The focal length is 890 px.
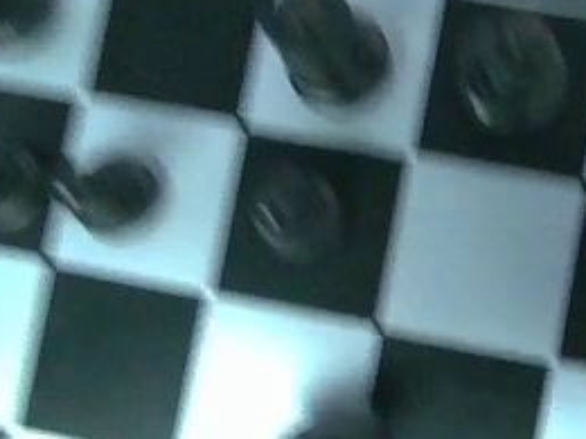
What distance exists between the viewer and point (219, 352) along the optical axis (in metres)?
0.164

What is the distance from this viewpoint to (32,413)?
0.170 m

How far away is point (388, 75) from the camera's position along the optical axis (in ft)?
0.521

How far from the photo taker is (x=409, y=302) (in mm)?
157

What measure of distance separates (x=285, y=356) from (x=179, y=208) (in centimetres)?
3.3

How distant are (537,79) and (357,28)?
0.111ft

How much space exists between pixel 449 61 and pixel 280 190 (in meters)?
0.038

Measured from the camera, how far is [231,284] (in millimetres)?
164

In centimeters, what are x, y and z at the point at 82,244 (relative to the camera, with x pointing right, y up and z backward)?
(-3.9, -0.4, -17.0)

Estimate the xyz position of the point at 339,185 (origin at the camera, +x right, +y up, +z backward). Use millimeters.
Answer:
(9, 6, -160)

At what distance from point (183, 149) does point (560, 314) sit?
7.5cm

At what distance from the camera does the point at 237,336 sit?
163 millimetres

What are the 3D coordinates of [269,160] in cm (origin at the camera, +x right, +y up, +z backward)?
(-0.4, 1.1, -16.3)

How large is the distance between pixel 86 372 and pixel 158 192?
3.6 centimetres

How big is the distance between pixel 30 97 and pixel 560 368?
0.110 meters

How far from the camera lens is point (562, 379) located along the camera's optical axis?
5.98 inches

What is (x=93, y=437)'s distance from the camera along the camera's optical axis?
6.61 inches

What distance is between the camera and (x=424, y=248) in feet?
0.516
